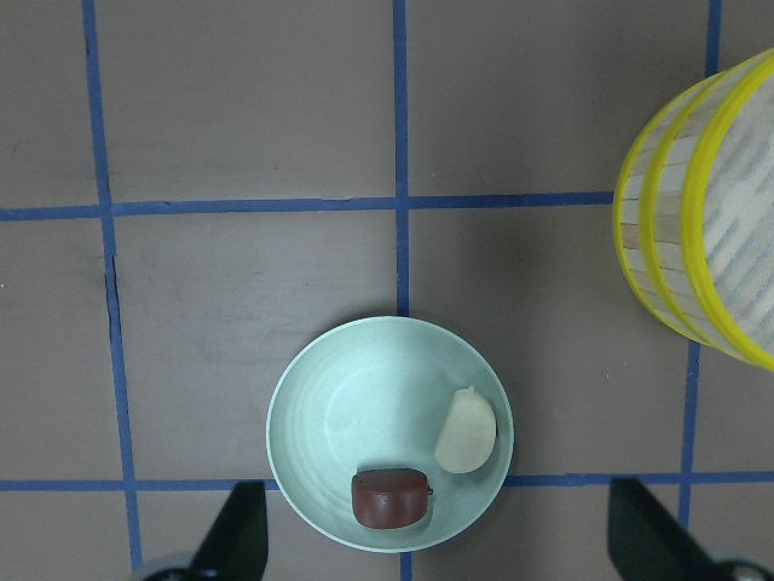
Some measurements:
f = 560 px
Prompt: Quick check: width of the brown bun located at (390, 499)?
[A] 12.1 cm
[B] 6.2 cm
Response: B

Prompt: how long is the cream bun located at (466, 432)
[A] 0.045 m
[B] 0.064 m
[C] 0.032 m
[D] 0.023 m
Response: B

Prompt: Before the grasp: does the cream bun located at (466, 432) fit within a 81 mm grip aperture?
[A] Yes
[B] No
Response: A

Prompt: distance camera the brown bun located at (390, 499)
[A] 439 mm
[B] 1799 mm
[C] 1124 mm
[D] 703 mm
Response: A

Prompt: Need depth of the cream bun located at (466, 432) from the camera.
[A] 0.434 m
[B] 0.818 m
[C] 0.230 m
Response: A

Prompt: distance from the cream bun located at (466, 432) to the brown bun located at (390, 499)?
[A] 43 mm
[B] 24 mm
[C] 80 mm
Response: C

